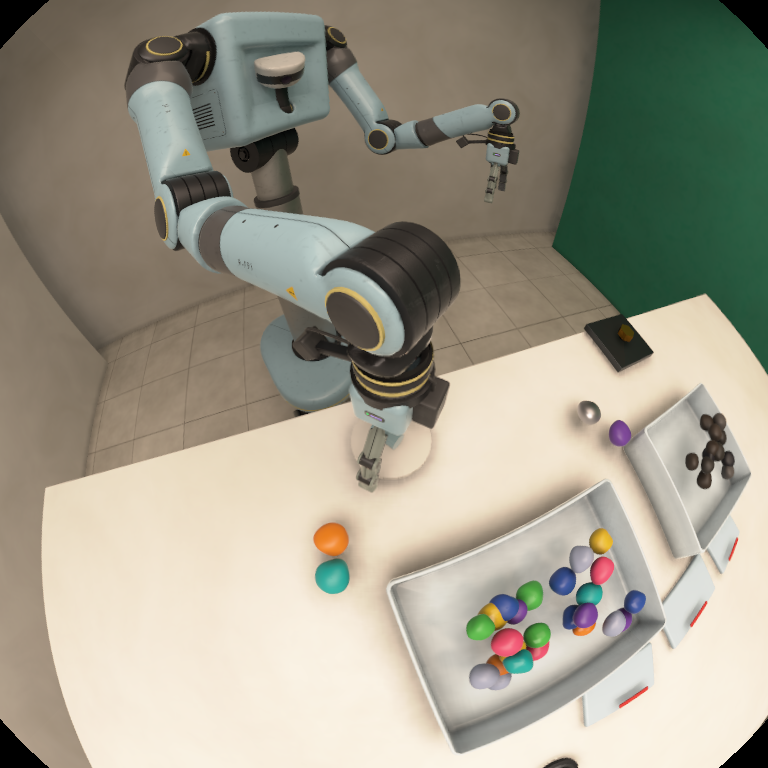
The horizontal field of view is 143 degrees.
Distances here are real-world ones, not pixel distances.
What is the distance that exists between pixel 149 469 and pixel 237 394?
3.356ft

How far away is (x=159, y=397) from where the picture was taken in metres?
1.344

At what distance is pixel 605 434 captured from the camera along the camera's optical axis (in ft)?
1.228

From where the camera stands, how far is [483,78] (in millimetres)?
1055

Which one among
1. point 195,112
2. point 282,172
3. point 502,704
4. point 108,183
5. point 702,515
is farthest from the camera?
point 108,183

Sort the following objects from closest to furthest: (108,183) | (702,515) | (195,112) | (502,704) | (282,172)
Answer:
(502,704), (702,515), (195,112), (282,172), (108,183)

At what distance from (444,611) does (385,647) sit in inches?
3.04

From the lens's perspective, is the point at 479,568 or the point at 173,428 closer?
the point at 479,568

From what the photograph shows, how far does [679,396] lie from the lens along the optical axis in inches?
15.67

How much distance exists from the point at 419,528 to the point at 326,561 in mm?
113

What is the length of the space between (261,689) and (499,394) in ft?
1.664

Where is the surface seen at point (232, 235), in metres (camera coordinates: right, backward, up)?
(-0.125, -0.212, 0.123)

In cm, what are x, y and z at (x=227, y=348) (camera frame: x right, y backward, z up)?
(-84.6, -150.6, 19.2)

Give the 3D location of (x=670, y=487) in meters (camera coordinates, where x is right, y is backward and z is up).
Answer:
(0.382, -0.266, -0.138)

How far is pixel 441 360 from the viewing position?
1.397 meters

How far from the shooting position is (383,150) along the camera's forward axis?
2.076 feet

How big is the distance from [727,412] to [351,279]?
80.7 cm

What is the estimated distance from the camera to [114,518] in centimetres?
31.8

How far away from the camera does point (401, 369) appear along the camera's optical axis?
20.5 cm

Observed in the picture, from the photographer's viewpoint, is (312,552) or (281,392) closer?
(312,552)

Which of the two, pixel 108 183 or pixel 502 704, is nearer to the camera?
pixel 502 704

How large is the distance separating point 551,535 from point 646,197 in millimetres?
1917

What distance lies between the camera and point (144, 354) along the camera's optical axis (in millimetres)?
1536
